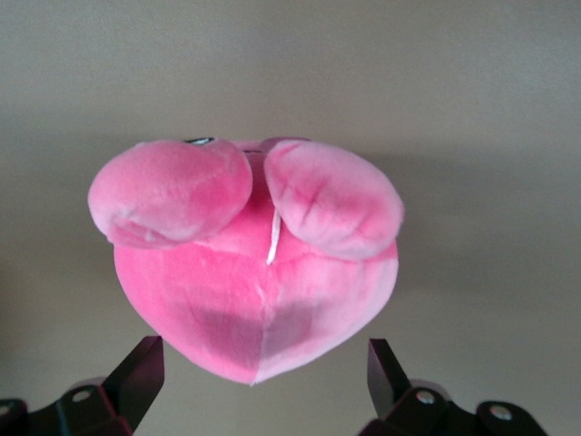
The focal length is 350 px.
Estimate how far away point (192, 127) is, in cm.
27.6
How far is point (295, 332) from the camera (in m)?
0.174
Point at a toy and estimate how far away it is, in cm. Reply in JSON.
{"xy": [257, 252], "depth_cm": 15.6}
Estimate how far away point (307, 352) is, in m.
0.186
